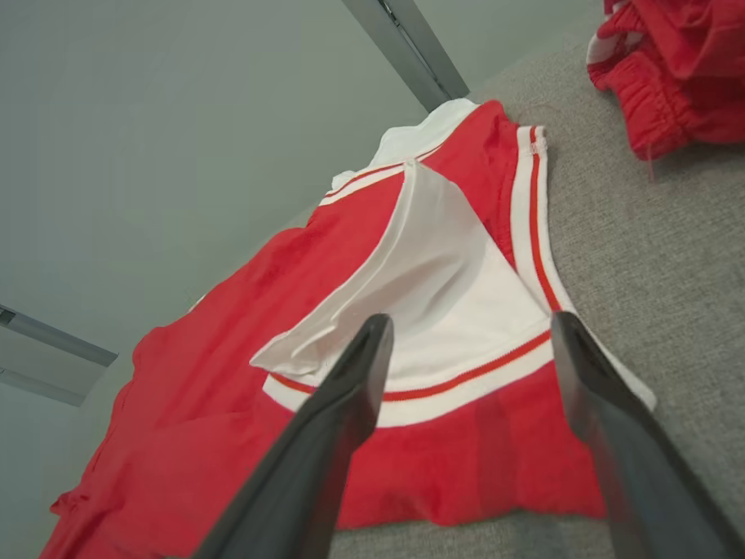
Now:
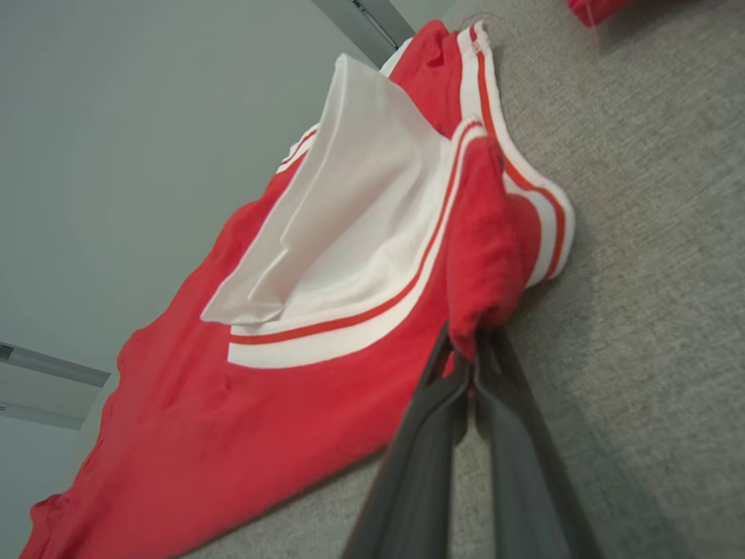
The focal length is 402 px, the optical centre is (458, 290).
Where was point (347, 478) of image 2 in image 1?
[382, 531]
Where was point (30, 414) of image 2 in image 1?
[26, 383]
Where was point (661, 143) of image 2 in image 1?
[697, 286]
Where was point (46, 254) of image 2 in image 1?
[68, 230]
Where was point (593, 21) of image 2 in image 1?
[649, 157]
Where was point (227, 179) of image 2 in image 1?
[256, 182]
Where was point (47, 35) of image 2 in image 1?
[105, 27]
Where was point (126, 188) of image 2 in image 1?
[157, 178]
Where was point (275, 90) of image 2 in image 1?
[316, 106]
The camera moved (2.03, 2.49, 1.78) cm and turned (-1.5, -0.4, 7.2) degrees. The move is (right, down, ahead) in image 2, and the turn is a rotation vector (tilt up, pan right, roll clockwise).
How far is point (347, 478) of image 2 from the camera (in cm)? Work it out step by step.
Same point in image 1: (382, 531)
Lens distortion: small
Without the rotation = (382, 531) rotated by (1.5, 0.4, -7.2) degrees = (416, 524)
Disparity in x = 416 - 347 = 69 px
Pixels from centre = 416 - 458 = -42 px
Depth = (focal length × move right - pixels from centre × move ahead) / disparity = (402 × 2.03 - (-42) × 1.78) / 69 = (816.06 - (-74.76)) / 69 = 890.82 / 69 = 12.9 cm
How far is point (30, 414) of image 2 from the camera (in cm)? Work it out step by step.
Same point in image 1: (26, 383)
Lens distortion: too large to triangulate
Depth ≈ 72.4 cm
